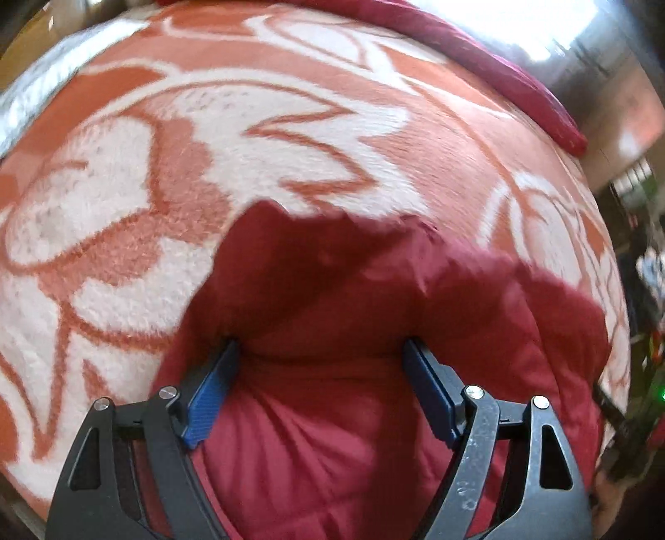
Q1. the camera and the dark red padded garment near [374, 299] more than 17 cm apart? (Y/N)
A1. N

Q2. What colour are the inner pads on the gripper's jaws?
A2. The inner pads are blue.

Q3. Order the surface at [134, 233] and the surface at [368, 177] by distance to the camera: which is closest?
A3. The surface at [134, 233]

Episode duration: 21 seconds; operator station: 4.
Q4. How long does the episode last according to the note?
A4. The episode lasts 21 seconds.

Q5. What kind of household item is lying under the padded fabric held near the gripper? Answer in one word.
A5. Blanket

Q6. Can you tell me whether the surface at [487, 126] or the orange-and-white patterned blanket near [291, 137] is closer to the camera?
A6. The orange-and-white patterned blanket near [291, 137]

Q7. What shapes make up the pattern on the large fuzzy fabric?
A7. Flowers and leaves

